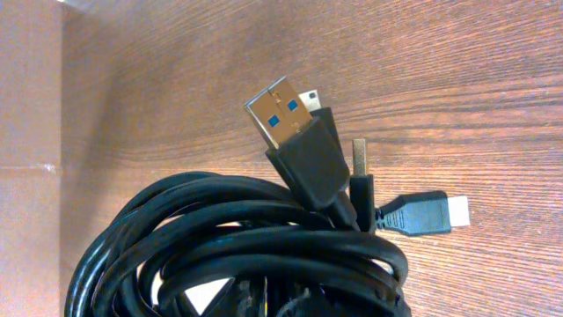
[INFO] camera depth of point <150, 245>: 86 mm
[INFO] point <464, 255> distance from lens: 186 mm
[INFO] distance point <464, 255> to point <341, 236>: 152 mm
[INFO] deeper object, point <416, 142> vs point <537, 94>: point <416, 142>
